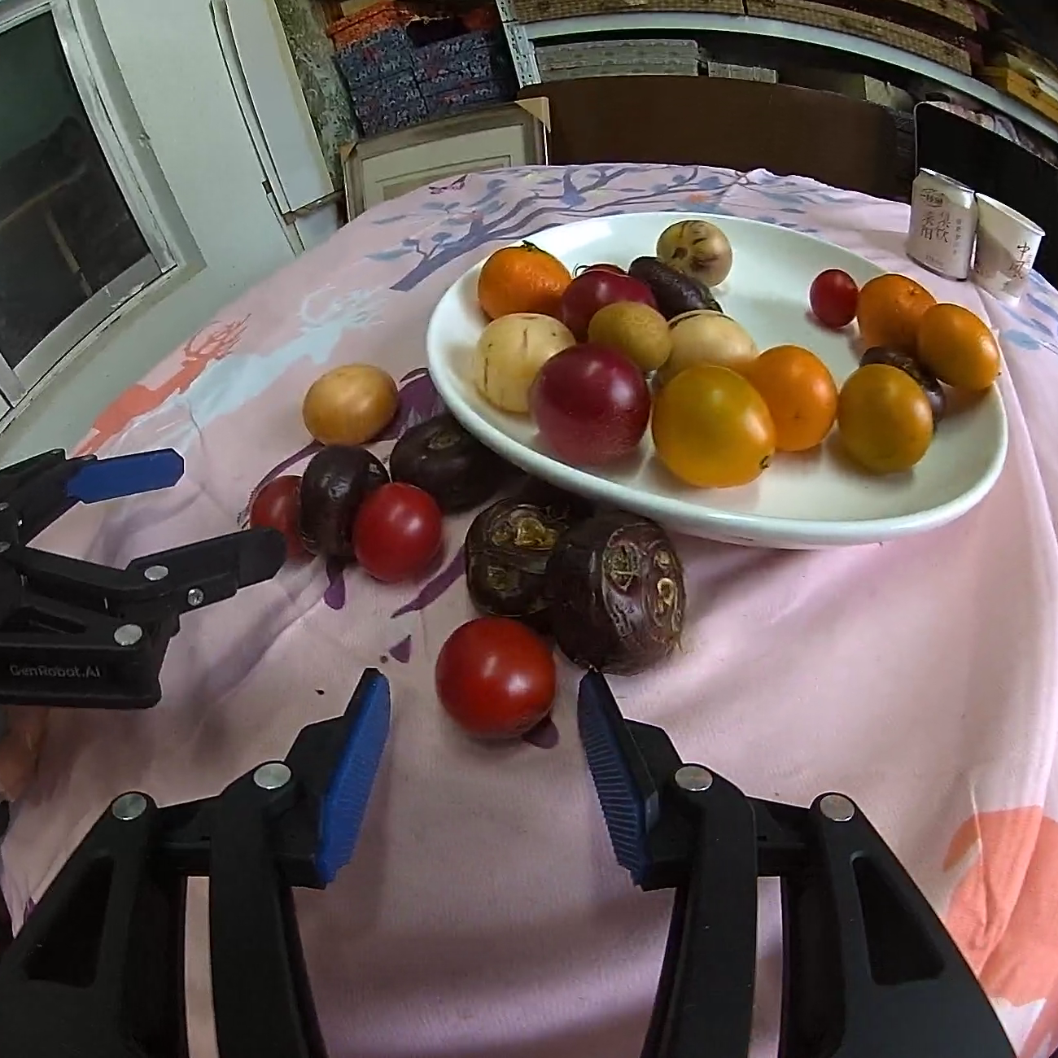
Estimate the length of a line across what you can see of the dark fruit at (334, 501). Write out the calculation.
True size: about 3.8 cm
Endpoints: (311, 552), (359, 448)
Apparent size = sqrt((359 - 311)^2 + (552 - 448)^2) = 115 px
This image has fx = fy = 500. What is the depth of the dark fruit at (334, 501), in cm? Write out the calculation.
Distance from the camera = focal length * true size / apparent size = 500 * 3.8 / 115 = 16.5 cm
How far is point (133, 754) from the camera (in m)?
0.14
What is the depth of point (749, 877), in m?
0.05
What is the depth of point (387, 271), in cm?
36.0
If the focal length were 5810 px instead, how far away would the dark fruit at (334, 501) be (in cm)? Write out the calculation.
Distance from the camera = focal length * true size / apparent size = 5810 * 3.8 / 115 = 192.0 cm
